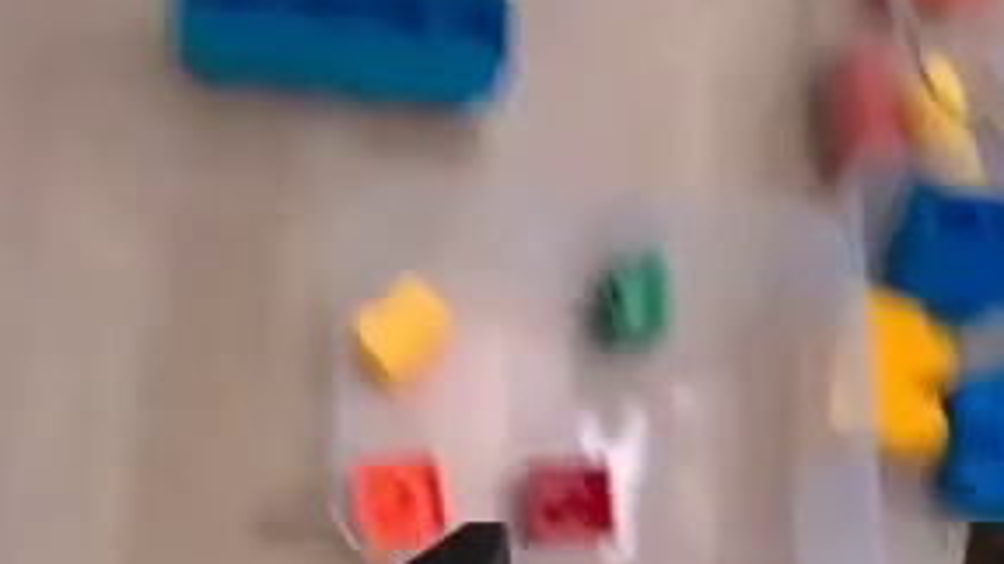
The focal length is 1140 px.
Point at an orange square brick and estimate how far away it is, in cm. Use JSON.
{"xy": [397, 481], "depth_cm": 43.0}
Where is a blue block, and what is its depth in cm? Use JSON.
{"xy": [295, 22], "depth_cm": 43.0}
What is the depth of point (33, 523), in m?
0.413
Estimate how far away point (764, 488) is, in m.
0.501
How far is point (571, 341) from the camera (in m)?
0.491
